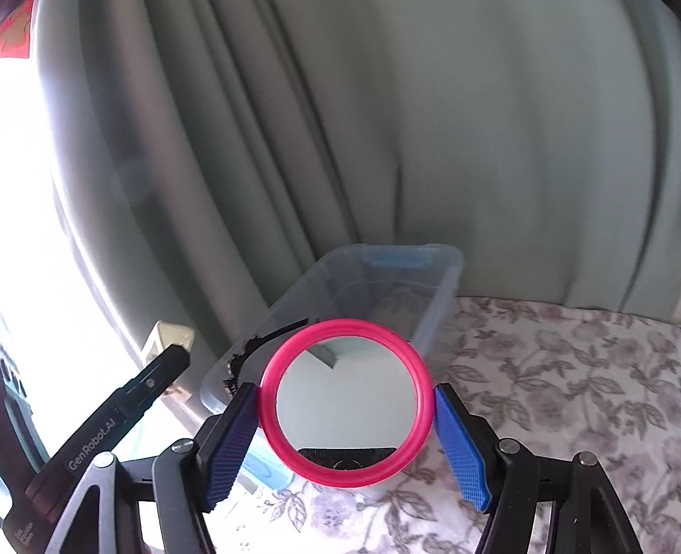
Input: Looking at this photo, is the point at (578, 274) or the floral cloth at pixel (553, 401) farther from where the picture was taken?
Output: the point at (578, 274)
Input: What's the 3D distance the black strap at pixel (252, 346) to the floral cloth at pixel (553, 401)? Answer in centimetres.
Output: 38.0 centimetres
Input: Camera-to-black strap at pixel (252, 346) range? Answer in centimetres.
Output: 32.1 centimetres
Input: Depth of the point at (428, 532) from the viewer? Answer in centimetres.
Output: 20.8 centimetres
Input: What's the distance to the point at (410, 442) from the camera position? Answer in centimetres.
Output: 9.3 centimetres
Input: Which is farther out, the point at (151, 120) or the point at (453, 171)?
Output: the point at (453, 171)
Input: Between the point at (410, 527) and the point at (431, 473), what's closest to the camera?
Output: the point at (410, 527)
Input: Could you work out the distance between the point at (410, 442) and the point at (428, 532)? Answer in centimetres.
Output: 23.9 centimetres
